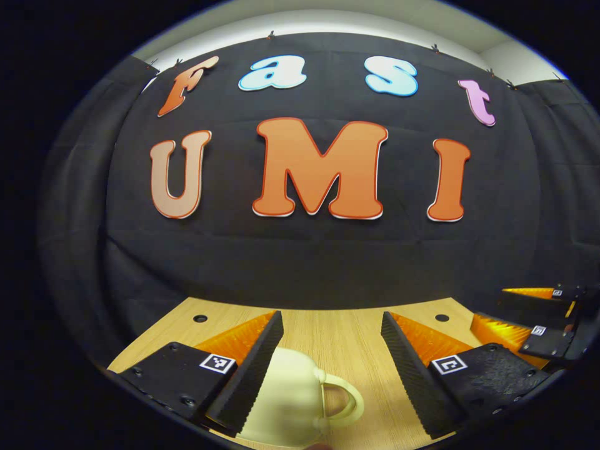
Prompt: Compute the depth difference, the wooden table at (334,331) minus pixel (375,352).
Response: 12.4 centimeters behind.

Prompt: Please estimate how far the wooden table at (334,331) lies from pixel (500,229).
Response: Close to 76.9 centimeters.

Prompt: Can you tell how far pixel (465,359) is from the camera?
Response: The depth is 4.7 centimeters.

